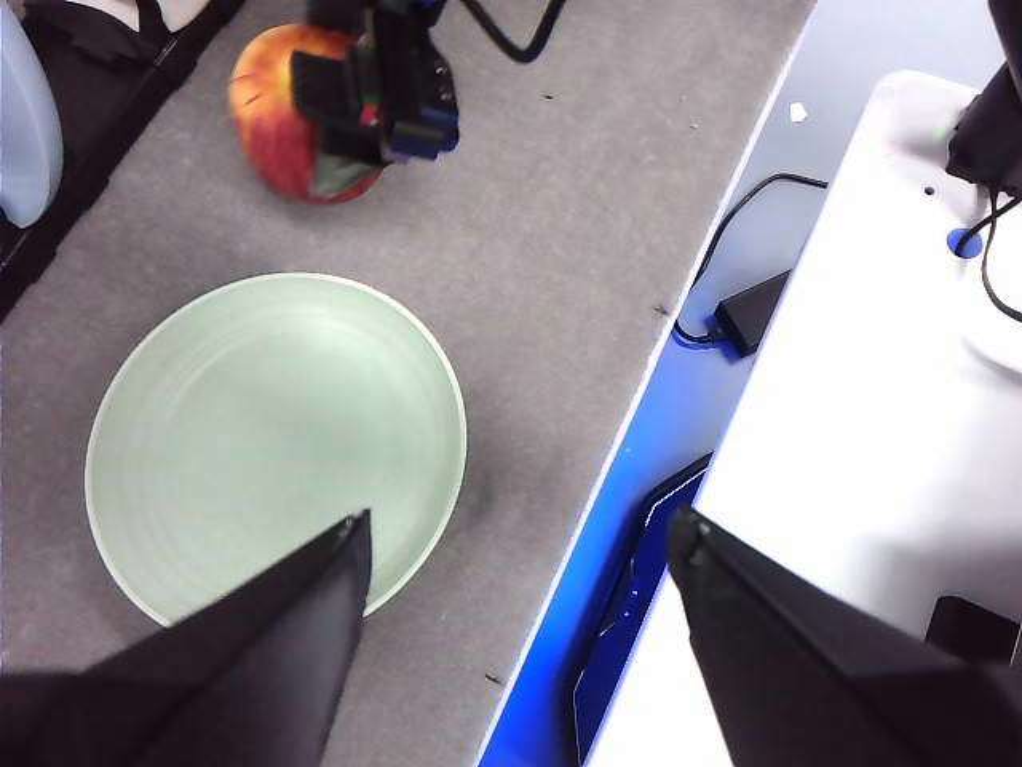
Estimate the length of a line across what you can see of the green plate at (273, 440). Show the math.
Physical size ≈ 20.0 cm
Opposite edges: (86, 456), (467, 435)
Apparent size = √((467 - 86)² + (456 - 435)²) = 382 px
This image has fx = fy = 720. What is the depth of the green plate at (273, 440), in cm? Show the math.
Distance = focal length × physical size / apparent size = 720 × 20.0 / 382 = 37.7 cm
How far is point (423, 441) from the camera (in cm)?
39.6
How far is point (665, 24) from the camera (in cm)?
47.6
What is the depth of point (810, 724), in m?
0.086
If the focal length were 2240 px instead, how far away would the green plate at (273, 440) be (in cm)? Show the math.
Distance = focal length × physical size / apparent size = 2240 × 20.0 / 382 = 117.3 cm
